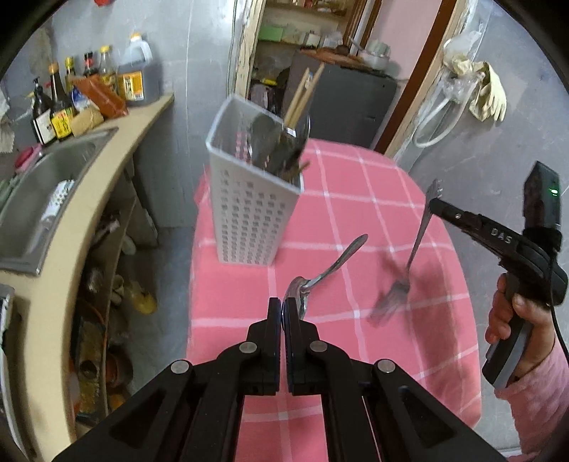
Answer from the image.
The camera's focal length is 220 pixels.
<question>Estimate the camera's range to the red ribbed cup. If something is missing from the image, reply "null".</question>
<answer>null</answer>
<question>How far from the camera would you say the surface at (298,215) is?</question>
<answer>0.338 m</answer>
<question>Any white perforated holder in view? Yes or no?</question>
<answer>Yes</answer>
